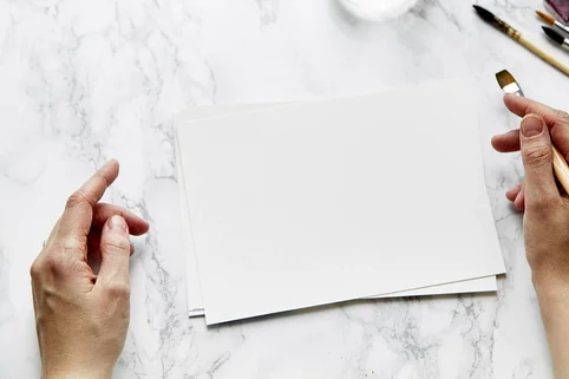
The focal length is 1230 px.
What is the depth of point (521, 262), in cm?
116.0
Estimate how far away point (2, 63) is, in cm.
121.3
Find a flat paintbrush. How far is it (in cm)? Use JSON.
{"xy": [566, 176], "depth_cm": 109.7}
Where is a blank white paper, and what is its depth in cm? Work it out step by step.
Position in the image: (337, 201)
Edge pixels: (193, 224), (483, 177)
Size in pixels = sqrt((483 - 193)^2 + (224 - 177)^2) = 294 px
True size ≈ 27.8 cm
Distance = focal length * true size / size in pixels = 1230 * 27.8 / 294 = 116.3 cm
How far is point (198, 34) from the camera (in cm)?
121.7
